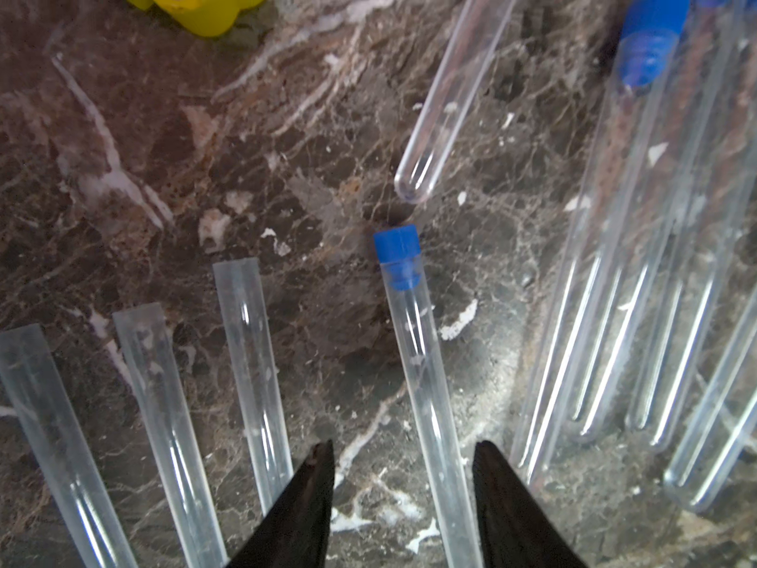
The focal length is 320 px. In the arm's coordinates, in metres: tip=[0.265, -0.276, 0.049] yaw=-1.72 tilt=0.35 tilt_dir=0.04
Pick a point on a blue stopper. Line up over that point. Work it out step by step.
Blue stopper: at (397, 256)
Going straight down, the gripper lands at: (405, 397)
Offset right in the picture: about -0.002 m
Offset up in the picture: about 0.054 m
Picture right, in the arm's axes = (cos(yaw), sin(yaw)) = (cos(-1.72), sin(-1.72)) = (-0.149, -0.989)
Picture up, in the arm's axes = (-sin(yaw), cos(yaw)) = (0.989, -0.149)
Move = offset right * picture right + offset up * picture up = -0.002 * (-0.149, -0.989) + 0.054 * (0.989, -0.149) = (0.054, -0.006) m
Goal = tip + move = (0.265, -0.276) + (0.054, -0.006) = (0.319, -0.282) m
Distance to move = sqrt(0.054^2 + (-0.006)^2) = 0.054 m
Already lined up (within 0.02 m)? 0.054 >= 0.02, so no
